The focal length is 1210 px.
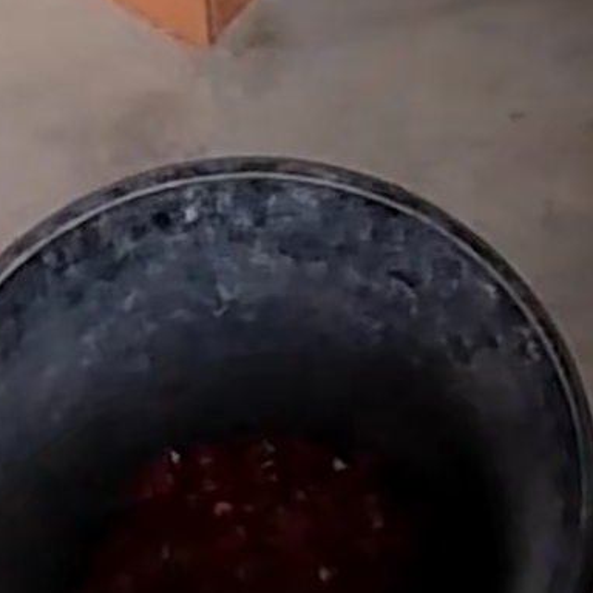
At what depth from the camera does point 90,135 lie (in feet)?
3.34

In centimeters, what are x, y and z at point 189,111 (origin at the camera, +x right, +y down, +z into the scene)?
(-9.0, -15.3, 101.3)

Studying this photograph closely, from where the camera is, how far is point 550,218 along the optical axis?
1.00 meters

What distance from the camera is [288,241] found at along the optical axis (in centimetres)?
63.8

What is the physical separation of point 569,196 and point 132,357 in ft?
1.45

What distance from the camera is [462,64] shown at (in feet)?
3.35

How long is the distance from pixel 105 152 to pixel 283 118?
151mm

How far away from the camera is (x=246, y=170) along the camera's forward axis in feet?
1.92

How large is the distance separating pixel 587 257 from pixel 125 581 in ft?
1.50

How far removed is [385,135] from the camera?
3.359 feet

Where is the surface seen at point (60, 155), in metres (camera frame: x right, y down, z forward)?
(-0.198, -0.118, 1.013)

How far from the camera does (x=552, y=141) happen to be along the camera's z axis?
1.00m

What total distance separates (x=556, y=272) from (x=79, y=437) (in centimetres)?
43.9

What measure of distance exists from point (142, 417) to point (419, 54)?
1.350 feet

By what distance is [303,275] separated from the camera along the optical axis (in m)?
0.67

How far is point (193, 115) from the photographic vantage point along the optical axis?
3.321ft

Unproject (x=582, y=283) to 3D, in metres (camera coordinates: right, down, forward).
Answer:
(0.230, -0.010, 0.986)

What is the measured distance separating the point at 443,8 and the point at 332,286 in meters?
0.45
